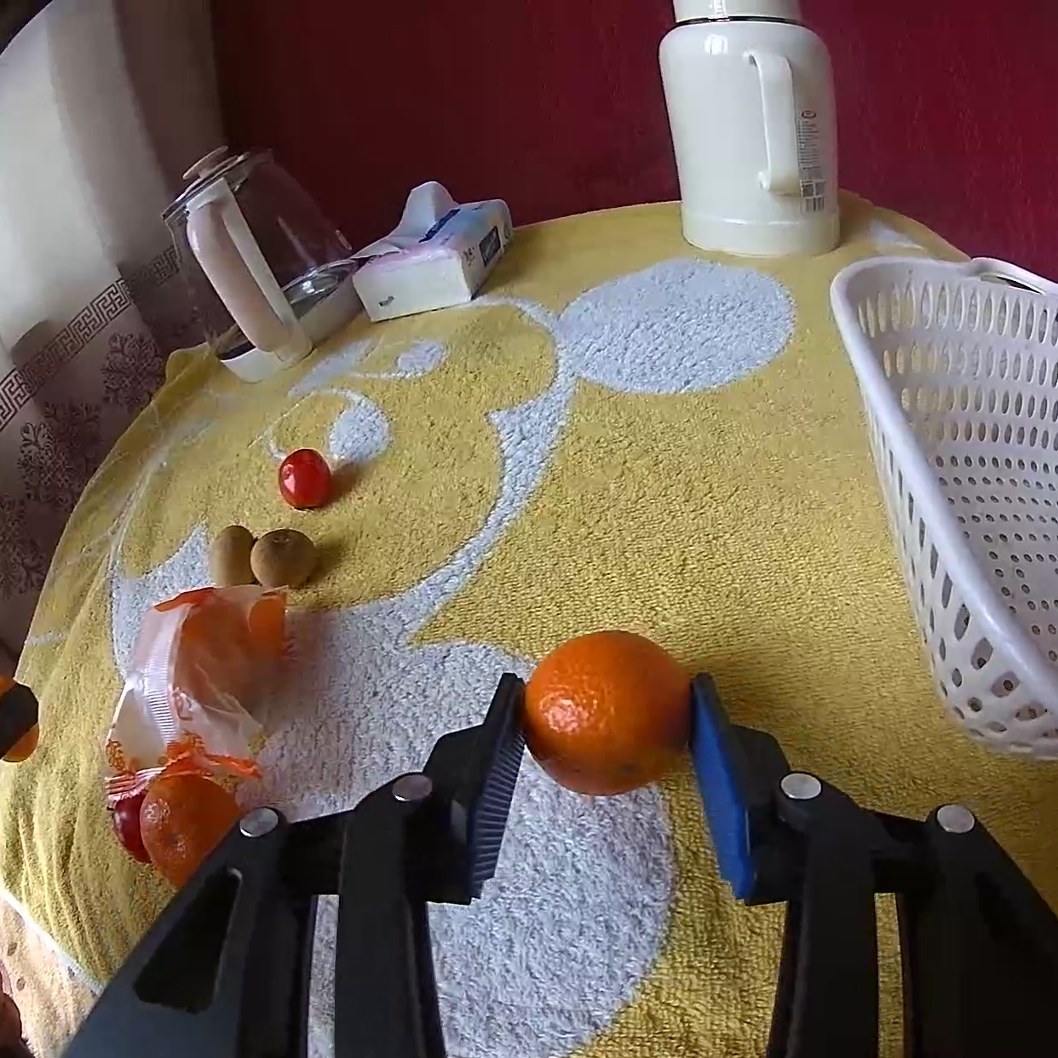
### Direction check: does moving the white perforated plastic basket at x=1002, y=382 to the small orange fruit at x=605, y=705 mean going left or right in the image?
Left

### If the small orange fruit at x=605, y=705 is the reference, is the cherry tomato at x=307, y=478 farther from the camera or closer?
Farther

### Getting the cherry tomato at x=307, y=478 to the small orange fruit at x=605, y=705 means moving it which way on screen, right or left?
Right

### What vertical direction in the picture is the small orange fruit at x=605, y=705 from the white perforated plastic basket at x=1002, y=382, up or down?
Down

